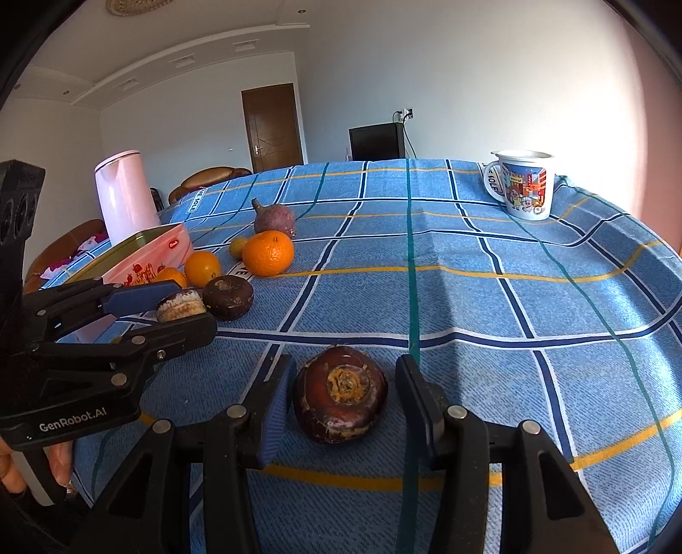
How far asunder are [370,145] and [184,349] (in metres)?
1.996

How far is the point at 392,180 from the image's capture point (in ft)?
1.367

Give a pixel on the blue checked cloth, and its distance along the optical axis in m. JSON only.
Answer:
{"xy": [490, 298], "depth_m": 0.163}

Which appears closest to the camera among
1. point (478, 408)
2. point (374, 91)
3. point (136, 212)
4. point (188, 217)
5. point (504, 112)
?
point (478, 408)

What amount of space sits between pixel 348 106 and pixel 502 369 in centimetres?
281.4

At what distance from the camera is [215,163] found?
349.8 centimetres

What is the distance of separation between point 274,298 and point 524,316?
0.180 metres

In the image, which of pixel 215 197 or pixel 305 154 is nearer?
pixel 215 197

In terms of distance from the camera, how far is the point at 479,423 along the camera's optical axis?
2.64 inches

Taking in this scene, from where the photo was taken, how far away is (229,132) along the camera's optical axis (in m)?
3.357

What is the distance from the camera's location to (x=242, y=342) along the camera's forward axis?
0.503 feet

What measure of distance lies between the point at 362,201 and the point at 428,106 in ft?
4.573

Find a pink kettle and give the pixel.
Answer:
(124,196)

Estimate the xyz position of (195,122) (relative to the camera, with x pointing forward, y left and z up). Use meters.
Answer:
(2.996, 2.381, 2.738)

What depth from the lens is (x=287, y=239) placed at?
0.224 m

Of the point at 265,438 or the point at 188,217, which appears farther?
the point at 188,217

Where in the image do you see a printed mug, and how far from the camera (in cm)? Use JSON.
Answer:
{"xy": [524, 183], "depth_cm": 27.5}

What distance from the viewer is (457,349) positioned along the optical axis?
0.413 ft

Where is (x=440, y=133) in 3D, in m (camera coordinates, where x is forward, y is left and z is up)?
(1.252, -0.565, 0.940)

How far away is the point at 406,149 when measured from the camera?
157.2cm
